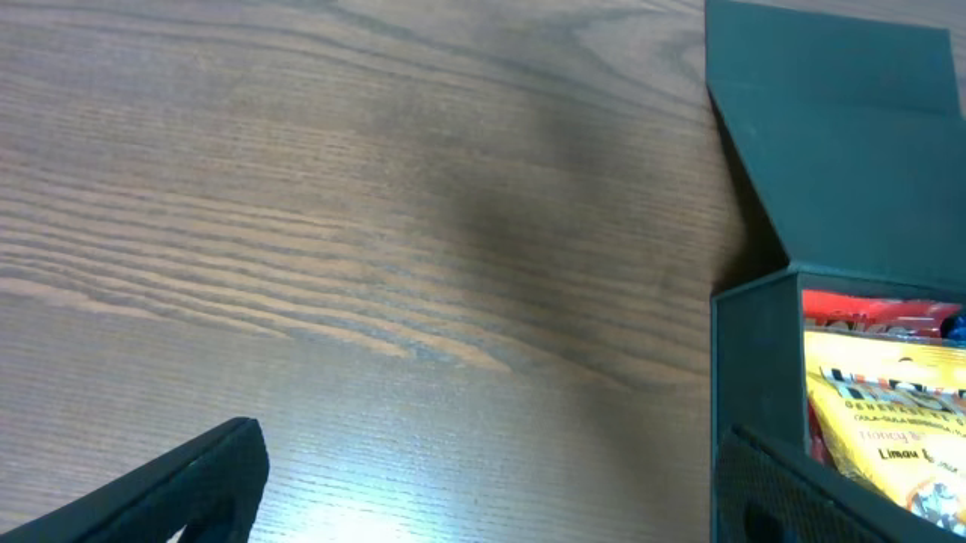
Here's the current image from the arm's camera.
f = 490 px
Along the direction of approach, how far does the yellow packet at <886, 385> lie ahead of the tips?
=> about 13.0 cm
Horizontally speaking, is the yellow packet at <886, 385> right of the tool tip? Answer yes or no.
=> yes
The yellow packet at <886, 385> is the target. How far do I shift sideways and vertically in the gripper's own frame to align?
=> 20.8 cm right / 9.1 cm down
